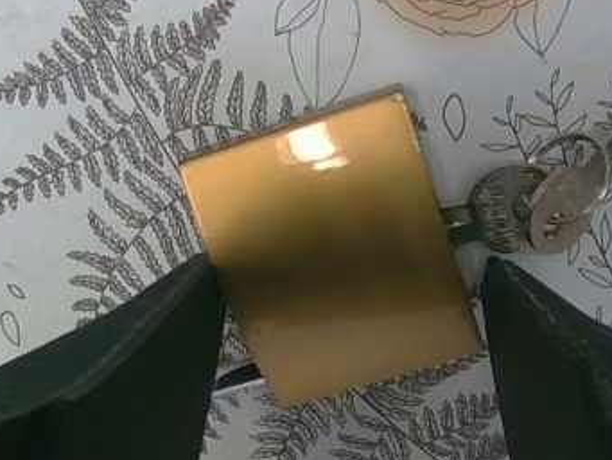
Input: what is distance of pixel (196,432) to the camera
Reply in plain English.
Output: From the viewpoint of this photo, pixel (196,432) is 0.127 m away.
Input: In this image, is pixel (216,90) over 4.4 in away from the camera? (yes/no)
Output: Yes.
